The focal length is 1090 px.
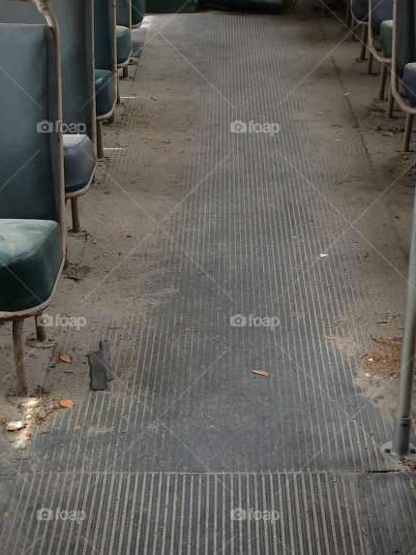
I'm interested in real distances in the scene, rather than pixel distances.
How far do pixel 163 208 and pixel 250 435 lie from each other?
1953 mm

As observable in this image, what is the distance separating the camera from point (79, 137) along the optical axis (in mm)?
4223

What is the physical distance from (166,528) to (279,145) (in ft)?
11.2

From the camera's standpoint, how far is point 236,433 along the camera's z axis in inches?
128

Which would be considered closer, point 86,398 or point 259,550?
point 259,550

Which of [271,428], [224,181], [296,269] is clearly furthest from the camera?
[224,181]

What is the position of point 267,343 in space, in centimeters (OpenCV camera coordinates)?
(21, 23, 378)

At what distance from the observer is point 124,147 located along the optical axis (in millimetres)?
5857

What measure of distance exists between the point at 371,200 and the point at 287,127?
126cm

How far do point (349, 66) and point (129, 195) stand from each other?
3.01 m

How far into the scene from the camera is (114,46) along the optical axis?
5.36 meters

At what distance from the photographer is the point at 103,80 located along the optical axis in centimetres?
512

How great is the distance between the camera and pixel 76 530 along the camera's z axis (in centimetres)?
279

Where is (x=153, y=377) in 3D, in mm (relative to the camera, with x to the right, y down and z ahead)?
(-177, 324, 3561)

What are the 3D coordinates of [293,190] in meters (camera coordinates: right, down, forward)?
(0.41, -0.42, 5.25)

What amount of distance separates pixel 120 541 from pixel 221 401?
2.52 ft

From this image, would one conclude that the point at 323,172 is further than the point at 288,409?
Yes

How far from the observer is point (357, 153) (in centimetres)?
581

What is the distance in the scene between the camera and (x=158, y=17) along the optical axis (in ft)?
29.4

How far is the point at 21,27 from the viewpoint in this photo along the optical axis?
3.47 meters

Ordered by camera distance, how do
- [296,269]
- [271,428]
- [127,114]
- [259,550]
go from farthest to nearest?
[127,114] → [296,269] → [271,428] → [259,550]

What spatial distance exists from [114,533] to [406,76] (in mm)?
3153

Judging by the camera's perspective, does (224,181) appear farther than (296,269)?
Yes
